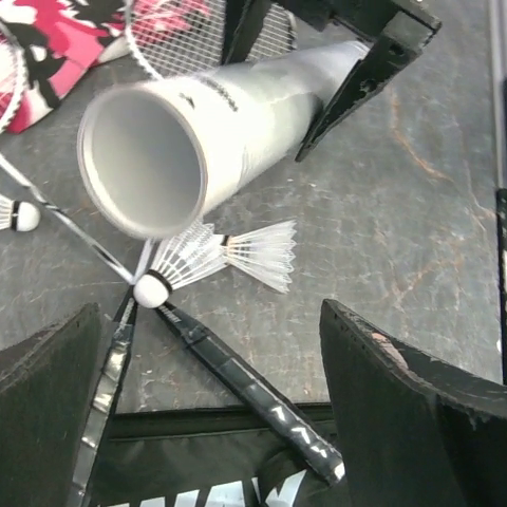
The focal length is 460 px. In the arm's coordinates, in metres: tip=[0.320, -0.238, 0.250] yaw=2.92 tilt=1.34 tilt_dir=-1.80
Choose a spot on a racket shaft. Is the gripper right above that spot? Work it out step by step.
Racket shaft: pixel (13, 171)
Where the gripper would land: (202, 410)
Error right in the picture ≈ -0.173 m
Error up in the picture ≈ 0.204 m
Picture right, in the arm's axes = (cos(yaw), sin(yaw)) = (cos(2.92), sin(2.92)) = (-0.976, 0.220)
Picture up, in the arm's axes = (-sin(yaw), cos(yaw)) = (-0.220, -0.976)
Move = error right × picture right + error up × picture up = -0.173 × (-0.976, 0.220) + 0.204 × (-0.220, -0.976) = (0.124, -0.237) m
New position = tip + move = (0.320, -0.238) + (0.124, -0.237) = (0.444, -0.475) m
Distance to move = √(0.124² + (-0.237)²) = 0.267 m
Lined up (within 0.02 m)? 0.267 ≥ 0.02, so no
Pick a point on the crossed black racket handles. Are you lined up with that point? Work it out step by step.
Crossed black racket handles: pixel (246, 374)
Where the gripper would land: (202, 410)
Error right in the picture ≈ 0.034 m
Error up in the picture ≈ 0.023 m
Picture right, in the arm's axes = (cos(yaw), sin(yaw)) = (cos(2.92), sin(2.92)) = (-0.976, 0.220)
Picture up, in the arm's axes = (-sin(yaw), cos(yaw)) = (-0.220, -0.976)
Move = error right × picture right + error up × picture up = 0.034 × (-0.976, 0.220) + 0.023 × (-0.220, -0.976) = (-0.038, -0.015) m
New position = tip + move = (0.320, -0.238) + (-0.038, -0.015) = (0.282, -0.253) m
Distance to move = √((-0.038)² + (-0.015)²) = 0.041 m
Lined up (within 0.02 m)? 0.041 ≥ 0.02, so no
